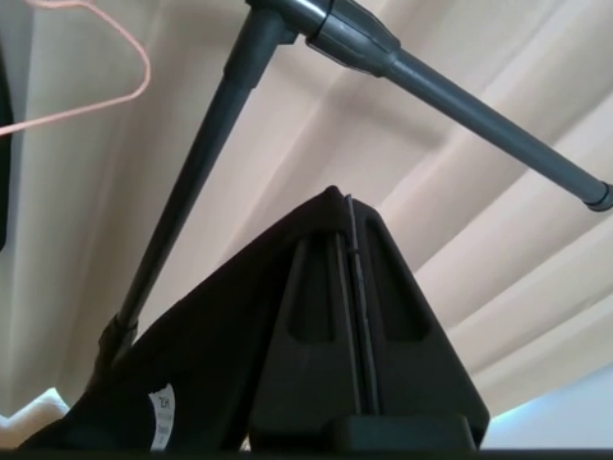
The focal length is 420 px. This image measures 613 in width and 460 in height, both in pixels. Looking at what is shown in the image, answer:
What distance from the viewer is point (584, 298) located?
0.78m

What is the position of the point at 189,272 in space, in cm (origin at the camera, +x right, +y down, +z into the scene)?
(-21.0, 7.8, 75.4)

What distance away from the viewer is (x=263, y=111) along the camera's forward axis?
0.53 m

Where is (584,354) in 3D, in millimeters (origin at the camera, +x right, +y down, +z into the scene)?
(628, 281, 915)

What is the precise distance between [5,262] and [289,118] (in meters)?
0.50

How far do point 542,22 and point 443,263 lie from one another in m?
0.38

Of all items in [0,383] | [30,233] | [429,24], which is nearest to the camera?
[429,24]

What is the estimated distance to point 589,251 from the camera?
2.247 feet

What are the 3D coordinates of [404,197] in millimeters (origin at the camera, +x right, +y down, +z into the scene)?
(145, -48, 609)

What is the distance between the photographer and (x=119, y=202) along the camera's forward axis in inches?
25.08

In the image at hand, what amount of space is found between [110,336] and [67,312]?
453mm

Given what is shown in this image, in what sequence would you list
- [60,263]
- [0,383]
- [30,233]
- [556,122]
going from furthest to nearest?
[0,383] > [60,263] > [30,233] > [556,122]

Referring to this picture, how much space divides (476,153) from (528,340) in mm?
520

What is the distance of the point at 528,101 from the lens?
20.40 inches

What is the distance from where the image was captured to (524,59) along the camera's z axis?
458mm

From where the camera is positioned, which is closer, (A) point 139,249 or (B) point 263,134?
(B) point 263,134

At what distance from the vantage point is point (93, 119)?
0.52 metres

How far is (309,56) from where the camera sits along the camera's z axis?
504 millimetres

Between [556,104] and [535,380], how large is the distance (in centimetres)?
75.7

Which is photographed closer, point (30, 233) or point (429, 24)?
point (429, 24)

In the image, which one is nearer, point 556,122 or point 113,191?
point 556,122

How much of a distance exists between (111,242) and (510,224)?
639 mm

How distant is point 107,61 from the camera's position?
0.47 metres
